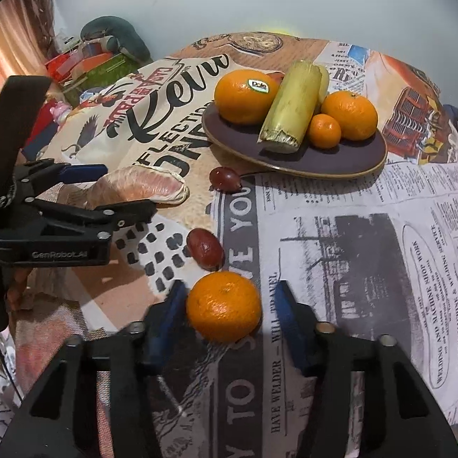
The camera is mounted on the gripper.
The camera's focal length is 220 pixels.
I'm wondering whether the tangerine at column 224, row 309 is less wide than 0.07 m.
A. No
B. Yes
B. Yes

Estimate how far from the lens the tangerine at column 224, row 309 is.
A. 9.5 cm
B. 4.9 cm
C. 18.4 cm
A. 9.5 cm

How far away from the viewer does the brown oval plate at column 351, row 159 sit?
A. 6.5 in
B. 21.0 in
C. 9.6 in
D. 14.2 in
A. 6.5 in

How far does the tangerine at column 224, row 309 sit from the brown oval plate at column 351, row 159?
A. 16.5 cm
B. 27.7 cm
A. 16.5 cm

